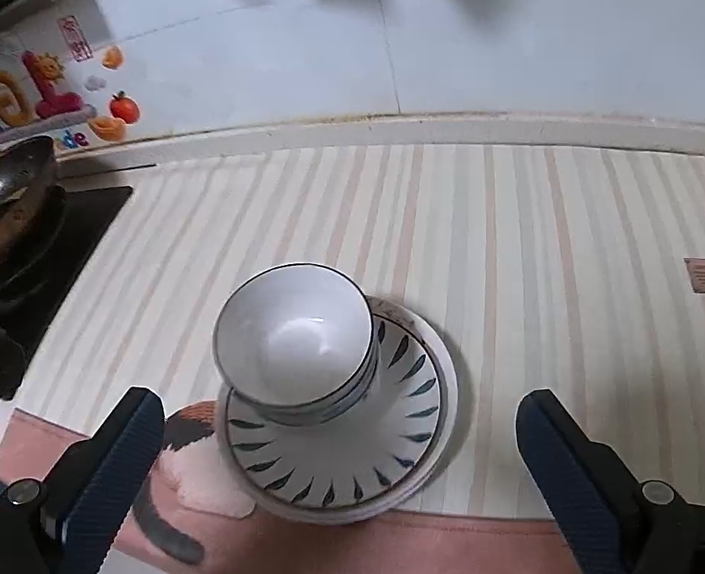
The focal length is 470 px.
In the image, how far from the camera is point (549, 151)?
0.56 meters

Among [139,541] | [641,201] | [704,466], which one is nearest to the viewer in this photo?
[704,466]

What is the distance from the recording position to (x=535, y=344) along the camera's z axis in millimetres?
409

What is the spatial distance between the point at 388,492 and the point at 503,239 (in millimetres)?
297

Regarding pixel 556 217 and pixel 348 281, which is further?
pixel 556 217

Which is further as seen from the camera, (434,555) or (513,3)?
(513,3)

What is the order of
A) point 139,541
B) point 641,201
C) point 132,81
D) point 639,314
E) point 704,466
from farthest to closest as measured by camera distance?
point 132,81, point 641,201, point 639,314, point 139,541, point 704,466

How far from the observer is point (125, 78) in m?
0.60

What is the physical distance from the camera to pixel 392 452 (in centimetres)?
34.9

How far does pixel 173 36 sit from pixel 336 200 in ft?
1.06

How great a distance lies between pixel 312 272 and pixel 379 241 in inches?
7.38

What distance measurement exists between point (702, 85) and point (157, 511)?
0.79 metres

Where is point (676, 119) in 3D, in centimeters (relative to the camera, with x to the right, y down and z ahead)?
(44.3, -22.0, 49.9)

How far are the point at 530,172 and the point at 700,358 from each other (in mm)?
306

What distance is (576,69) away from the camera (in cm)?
48.7

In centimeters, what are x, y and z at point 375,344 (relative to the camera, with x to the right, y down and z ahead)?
(1.5, 3.9, 31.8)

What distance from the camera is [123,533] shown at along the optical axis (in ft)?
1.17

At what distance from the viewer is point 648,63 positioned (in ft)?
1.48

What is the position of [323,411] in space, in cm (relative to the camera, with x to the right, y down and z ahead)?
(-1.8, 8.1, 29.8)

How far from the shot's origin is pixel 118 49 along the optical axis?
564mm

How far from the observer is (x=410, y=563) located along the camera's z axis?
31.4 cm

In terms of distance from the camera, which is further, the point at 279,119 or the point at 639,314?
the point at 279,119

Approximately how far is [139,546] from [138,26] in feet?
2.07
